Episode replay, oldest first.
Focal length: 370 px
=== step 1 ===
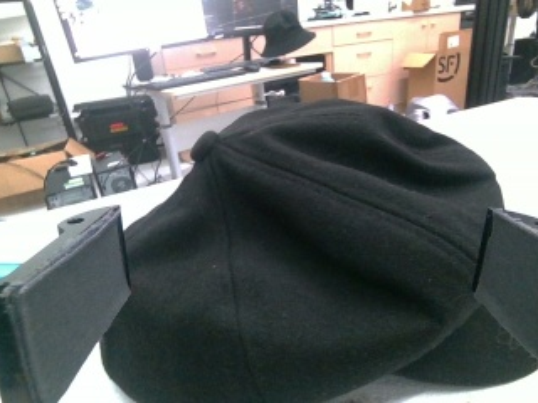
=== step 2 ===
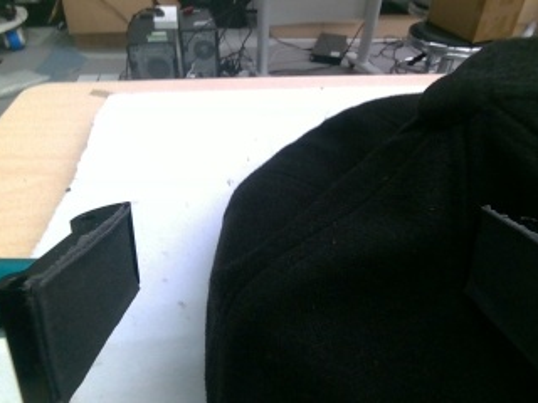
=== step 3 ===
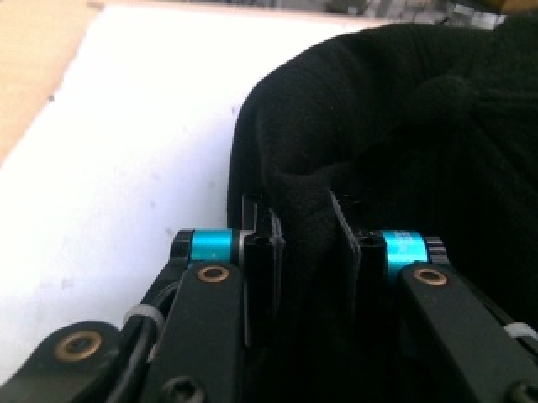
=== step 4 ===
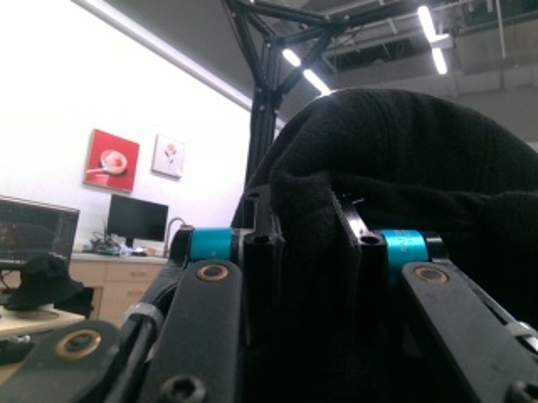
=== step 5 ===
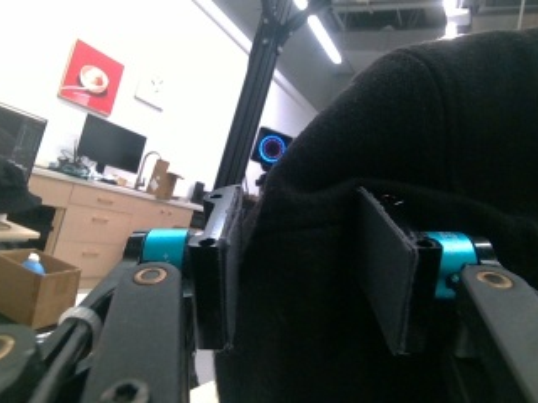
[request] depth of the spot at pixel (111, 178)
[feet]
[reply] 10.6
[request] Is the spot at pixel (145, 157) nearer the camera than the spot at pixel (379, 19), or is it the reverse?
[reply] spot at pixel (145, 157)
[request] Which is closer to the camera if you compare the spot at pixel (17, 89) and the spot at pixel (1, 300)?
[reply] spot at pixel (1, 300)
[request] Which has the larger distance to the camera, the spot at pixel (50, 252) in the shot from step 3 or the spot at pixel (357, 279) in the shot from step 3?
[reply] spot at pixel (50, 252) in the shot from step 3
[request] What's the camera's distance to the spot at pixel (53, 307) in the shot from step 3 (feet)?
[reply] 0.4
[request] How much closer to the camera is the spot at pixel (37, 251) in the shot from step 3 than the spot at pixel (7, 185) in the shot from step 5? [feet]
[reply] 4.0
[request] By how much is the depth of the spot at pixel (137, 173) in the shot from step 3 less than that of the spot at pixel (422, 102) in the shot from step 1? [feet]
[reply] 7.4
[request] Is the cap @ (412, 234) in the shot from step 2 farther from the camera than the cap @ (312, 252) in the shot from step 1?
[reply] Nope
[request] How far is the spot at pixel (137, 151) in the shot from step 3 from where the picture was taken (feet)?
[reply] 0.6
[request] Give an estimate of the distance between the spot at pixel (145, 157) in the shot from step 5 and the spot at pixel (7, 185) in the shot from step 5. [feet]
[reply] 7.9
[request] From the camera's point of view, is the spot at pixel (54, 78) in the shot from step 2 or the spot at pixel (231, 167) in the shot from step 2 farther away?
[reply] spot at pixel (54, 78) in the shot from step 2
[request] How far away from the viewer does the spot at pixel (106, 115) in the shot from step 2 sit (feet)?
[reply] 1.0
